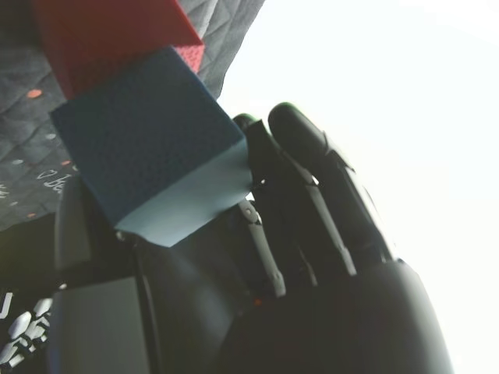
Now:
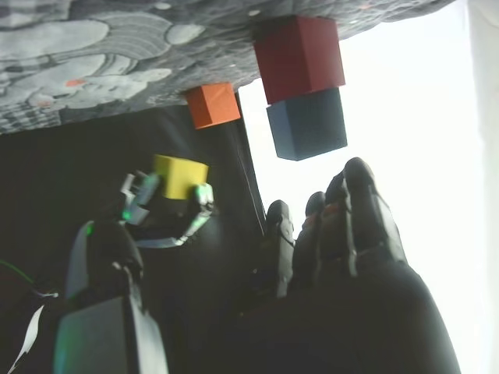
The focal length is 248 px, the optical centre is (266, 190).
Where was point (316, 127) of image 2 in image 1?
[131, 133]
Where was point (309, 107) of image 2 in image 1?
[107, 93]
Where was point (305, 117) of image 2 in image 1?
[100, 118]
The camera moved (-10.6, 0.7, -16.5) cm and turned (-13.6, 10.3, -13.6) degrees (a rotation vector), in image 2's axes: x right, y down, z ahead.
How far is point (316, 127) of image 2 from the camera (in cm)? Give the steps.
Match in image 1: (131, 133)
Lens distortion: small
Without the rotation = (131, 133) rotated by (13.6, -10.3, 13.6) degrees = (76, 8)
Shift in x = 76 − 316 = -240 px
Pixels from centre = 76 − 266 = -190 px
Depth = (focal length × move right − pixels from centre × move ahead) / shift = (248 × (-10.6) − (-190) × (-16.5)) / (-240) = (-2628.8 − 3135) / (-240) = -5763.8 / (-240) = 24.0 cm
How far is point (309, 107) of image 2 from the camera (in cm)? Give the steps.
Match in image 1: (107, 93)
Lens distortion: too large to triangulate
Estimated depth ≈ 23.5 cm
